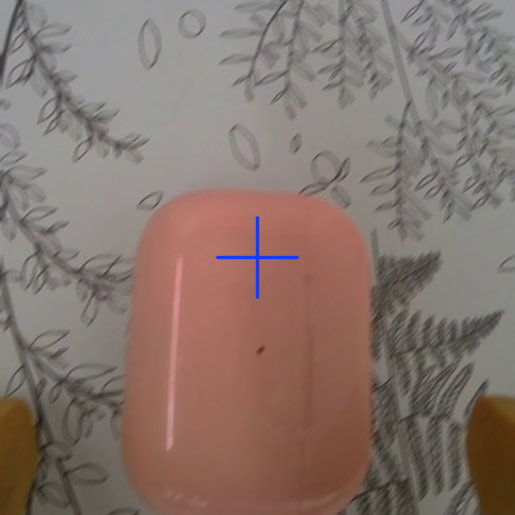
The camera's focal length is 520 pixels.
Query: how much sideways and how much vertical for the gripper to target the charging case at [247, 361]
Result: left by 0.1cm, up by 1.4cm
